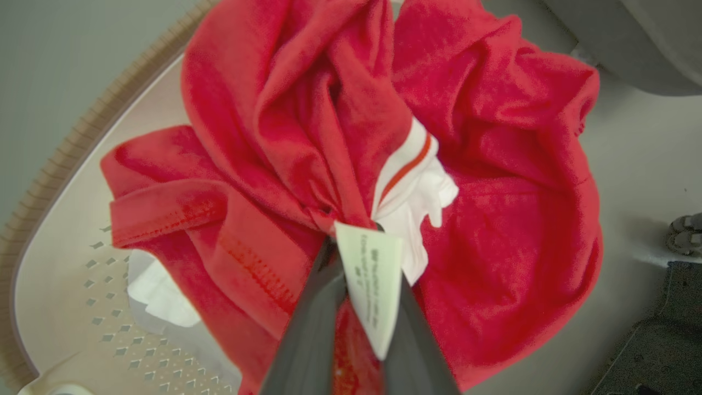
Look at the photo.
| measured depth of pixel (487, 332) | 144 mm |
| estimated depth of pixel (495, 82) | 143 mm |
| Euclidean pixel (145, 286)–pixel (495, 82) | 277 mm |
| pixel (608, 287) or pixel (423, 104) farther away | pixel (608, 287) |
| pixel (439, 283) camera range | 170 mm |
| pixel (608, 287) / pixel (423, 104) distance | 377 mm |
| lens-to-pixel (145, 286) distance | 202 mm |
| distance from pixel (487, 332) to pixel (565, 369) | 305 mm |
